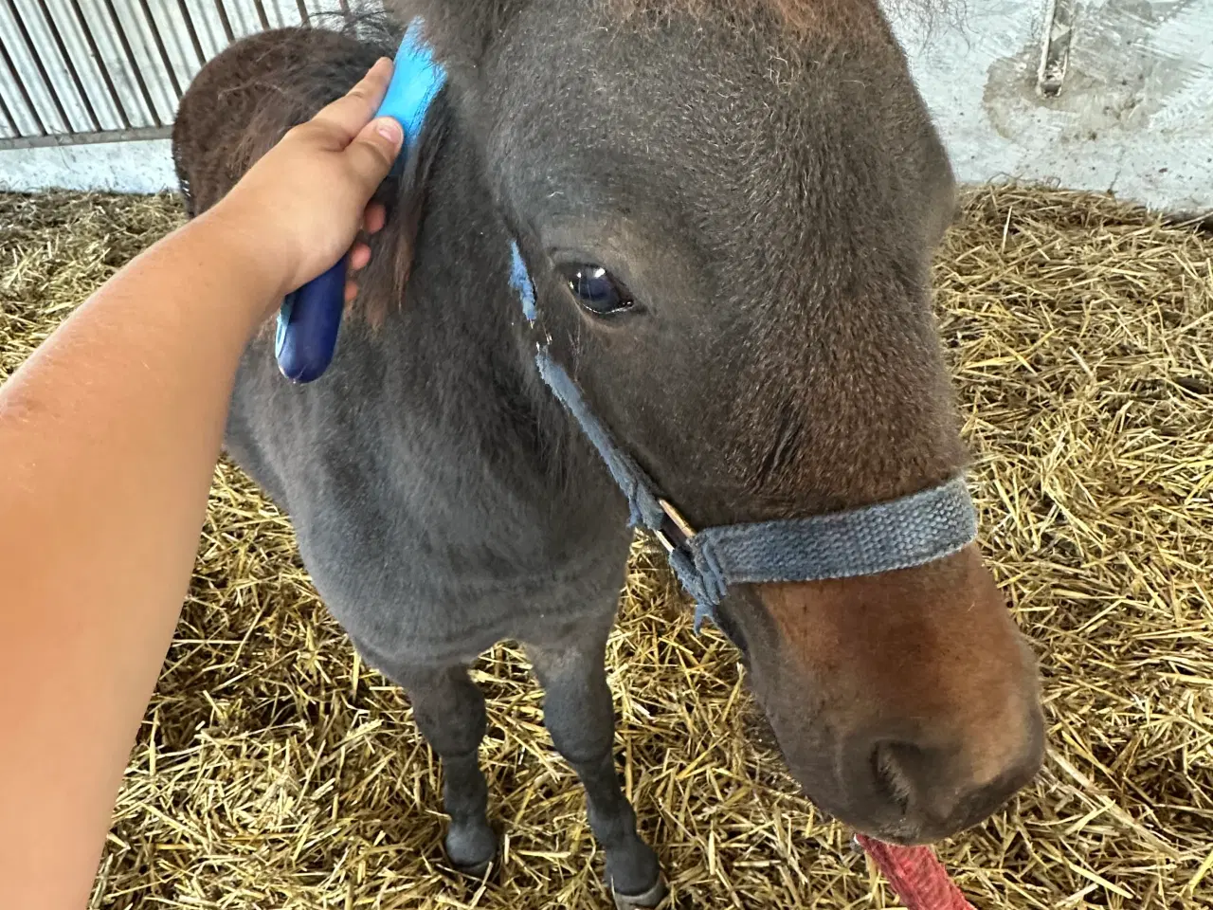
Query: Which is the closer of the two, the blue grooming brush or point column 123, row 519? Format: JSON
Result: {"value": "point column 123, row 519"}
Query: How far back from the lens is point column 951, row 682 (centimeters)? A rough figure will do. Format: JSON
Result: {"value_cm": 53}
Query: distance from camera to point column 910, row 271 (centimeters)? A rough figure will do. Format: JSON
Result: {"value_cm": 53}
